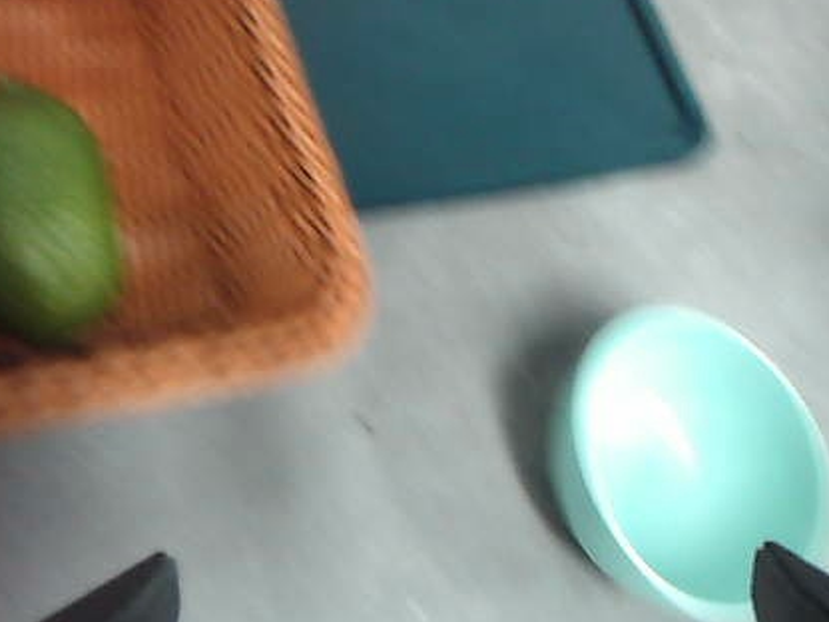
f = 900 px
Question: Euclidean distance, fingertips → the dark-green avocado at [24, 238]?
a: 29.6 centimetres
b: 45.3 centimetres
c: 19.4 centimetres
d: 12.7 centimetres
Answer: c

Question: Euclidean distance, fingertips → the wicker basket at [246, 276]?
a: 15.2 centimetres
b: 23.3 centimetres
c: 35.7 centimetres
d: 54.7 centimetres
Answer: b

